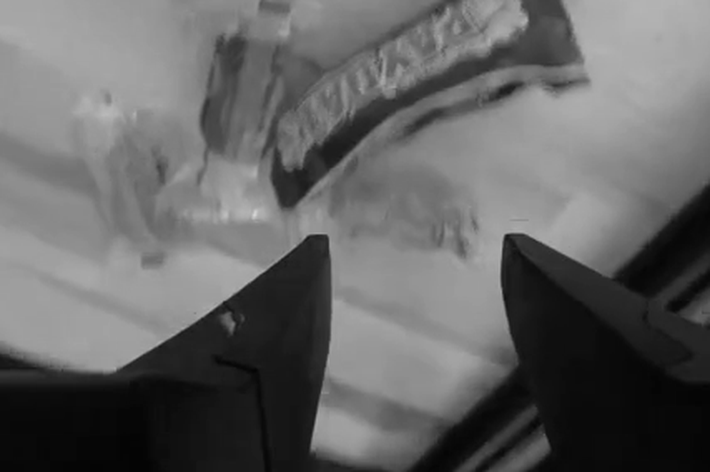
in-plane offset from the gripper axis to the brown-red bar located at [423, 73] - left: 0 cm / up: 3 cm
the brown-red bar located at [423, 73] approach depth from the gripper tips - 4 cm
